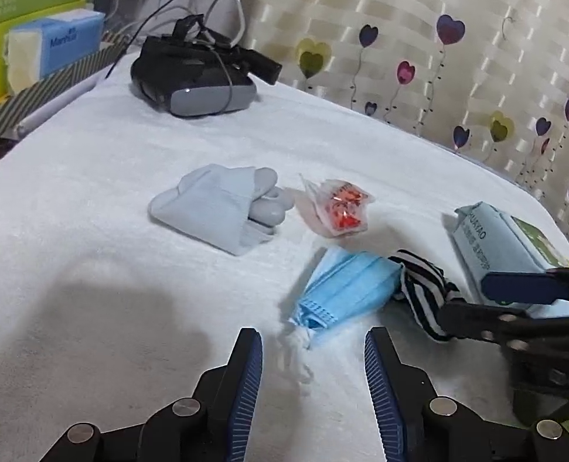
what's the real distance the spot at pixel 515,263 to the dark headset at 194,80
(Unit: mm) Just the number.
351
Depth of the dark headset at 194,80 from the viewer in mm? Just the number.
344
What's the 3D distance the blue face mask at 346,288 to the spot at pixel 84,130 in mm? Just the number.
279
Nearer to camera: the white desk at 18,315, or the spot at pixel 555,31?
white desk at 18,315
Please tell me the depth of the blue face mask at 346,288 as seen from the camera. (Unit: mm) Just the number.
207
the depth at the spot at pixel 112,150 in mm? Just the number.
289
